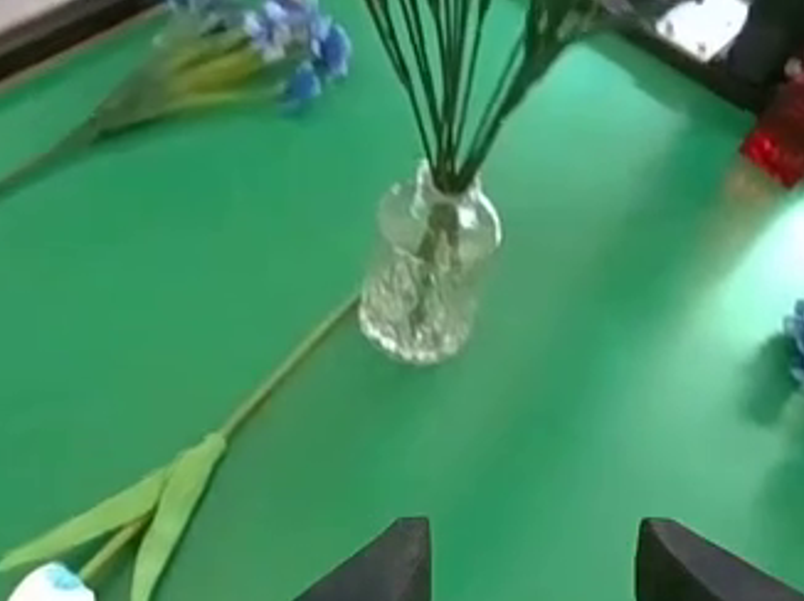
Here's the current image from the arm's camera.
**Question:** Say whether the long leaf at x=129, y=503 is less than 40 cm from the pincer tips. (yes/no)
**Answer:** yes

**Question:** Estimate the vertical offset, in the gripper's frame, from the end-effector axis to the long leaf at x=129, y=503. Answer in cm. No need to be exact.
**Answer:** 11 down

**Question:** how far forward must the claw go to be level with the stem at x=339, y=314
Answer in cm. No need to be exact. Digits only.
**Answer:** 35

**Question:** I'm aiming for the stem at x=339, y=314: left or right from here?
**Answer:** left

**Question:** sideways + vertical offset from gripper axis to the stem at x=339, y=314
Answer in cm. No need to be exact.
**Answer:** 7 left and 4 down

